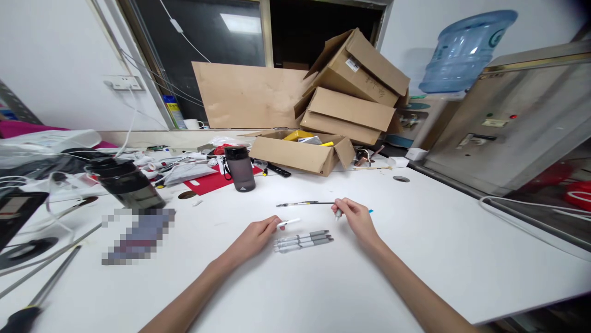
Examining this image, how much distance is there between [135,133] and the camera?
1.247m

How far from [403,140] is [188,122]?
154.3 centimetres

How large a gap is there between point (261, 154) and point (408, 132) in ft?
3.234

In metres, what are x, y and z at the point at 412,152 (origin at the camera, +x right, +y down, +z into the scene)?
(0.644, -0.091, 0.839)

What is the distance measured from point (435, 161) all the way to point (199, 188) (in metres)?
1.103

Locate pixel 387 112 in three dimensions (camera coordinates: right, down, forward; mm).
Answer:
(461, -371, 775)

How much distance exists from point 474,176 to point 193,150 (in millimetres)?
1373

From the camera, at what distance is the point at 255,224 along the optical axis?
0.324 metres

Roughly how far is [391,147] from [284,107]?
88.3 centimetres

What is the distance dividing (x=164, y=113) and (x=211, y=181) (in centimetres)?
84.0

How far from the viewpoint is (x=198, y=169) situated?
2.051 feet

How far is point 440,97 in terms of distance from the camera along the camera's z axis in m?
0.778

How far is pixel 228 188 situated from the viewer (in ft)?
1.873

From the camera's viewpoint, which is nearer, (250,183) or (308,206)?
(308,206)

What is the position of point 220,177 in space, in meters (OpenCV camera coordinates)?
(-0.368, 0.076, 0.653)

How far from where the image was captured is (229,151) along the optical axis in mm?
457

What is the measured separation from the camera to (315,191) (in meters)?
0.568

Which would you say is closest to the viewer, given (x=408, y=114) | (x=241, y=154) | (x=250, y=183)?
(x=241, y=154)

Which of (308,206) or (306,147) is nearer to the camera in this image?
(308,206)

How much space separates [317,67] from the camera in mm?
848

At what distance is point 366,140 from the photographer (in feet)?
2.764

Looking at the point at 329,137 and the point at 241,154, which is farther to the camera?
the point at 329,137

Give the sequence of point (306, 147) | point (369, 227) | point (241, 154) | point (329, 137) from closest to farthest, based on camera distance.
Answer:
point (369, 227) → point (241, 154) → point (306, 147) → point (329, 137)
